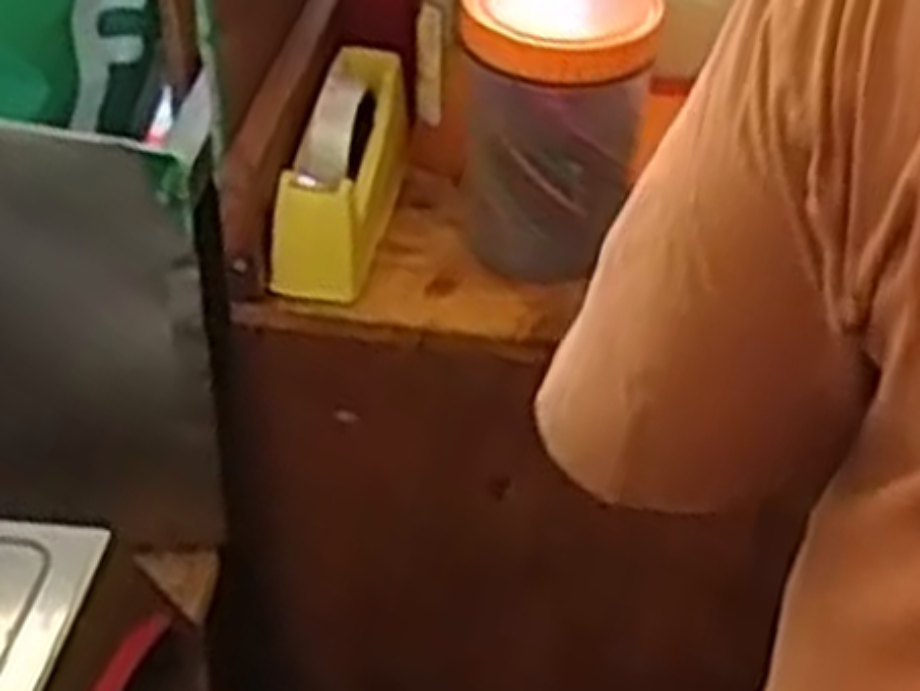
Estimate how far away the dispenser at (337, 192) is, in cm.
104.4
